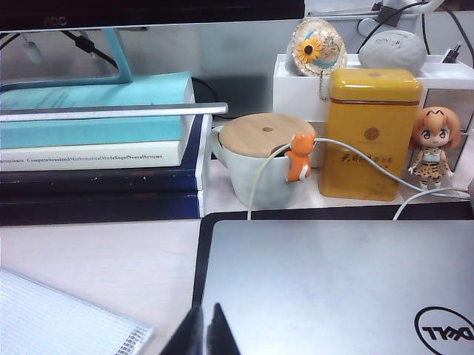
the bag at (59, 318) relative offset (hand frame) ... Left 13.3cm / down 14.8cm / forward 10.0cm
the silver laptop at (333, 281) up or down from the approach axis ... Down
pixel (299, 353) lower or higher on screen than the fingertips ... Lower
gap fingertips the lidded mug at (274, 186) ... 25.6cm
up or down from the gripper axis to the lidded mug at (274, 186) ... Down
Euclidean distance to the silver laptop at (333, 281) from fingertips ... 17.9cm
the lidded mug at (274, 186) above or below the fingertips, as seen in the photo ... Above
